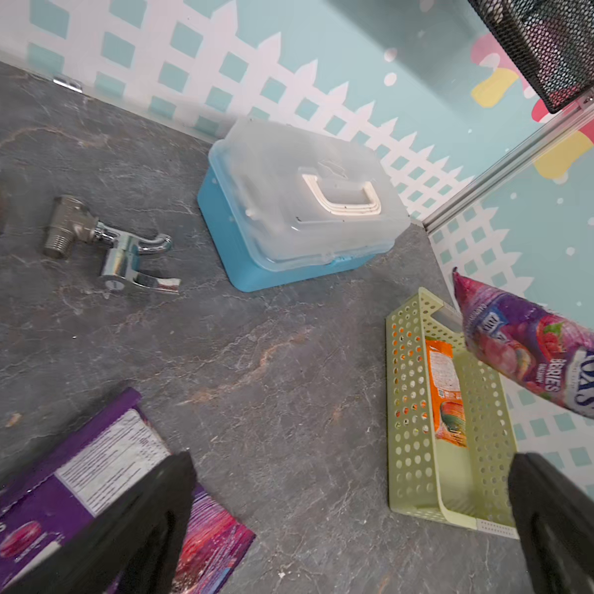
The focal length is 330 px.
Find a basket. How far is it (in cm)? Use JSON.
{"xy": [468, 479], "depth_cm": 52.3}
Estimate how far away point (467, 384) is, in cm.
61.6
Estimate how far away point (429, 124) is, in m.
0.629
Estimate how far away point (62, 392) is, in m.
0.256
